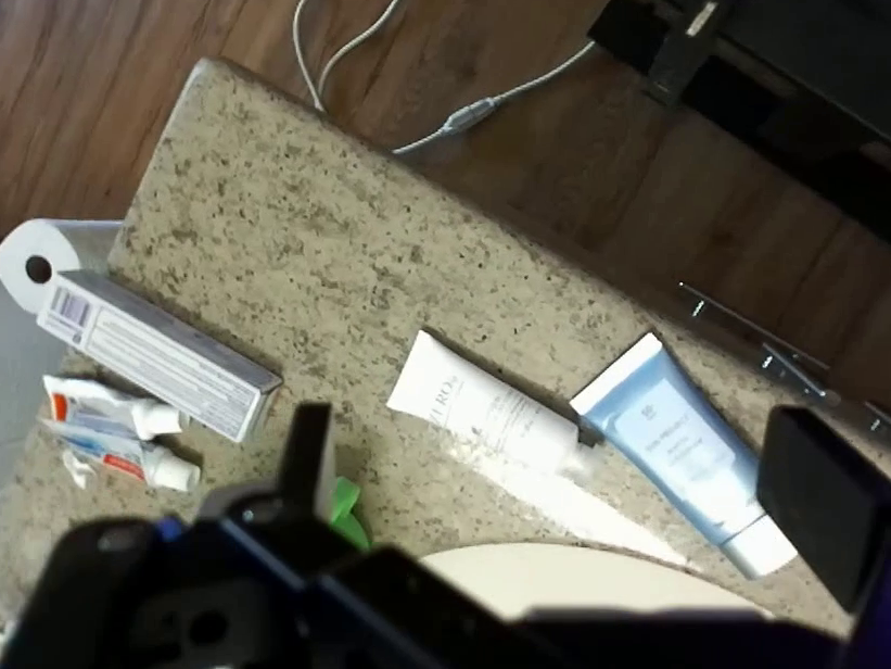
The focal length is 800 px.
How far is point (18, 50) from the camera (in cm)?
138.0
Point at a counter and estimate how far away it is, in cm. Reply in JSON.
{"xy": [270, 201], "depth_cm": 44.0}
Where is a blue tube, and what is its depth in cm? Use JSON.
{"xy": [677, 444], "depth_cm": 38.2}
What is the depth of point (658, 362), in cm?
38.5
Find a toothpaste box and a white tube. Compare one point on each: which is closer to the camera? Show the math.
Toothpaste box: at (162, 354), depth ≈ 43.9 cm
White tube: at (487, 407), depth ≈ 39.9 cm
Depths: 39.9 < 43.9
Closer: white tube
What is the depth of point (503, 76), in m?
1.124
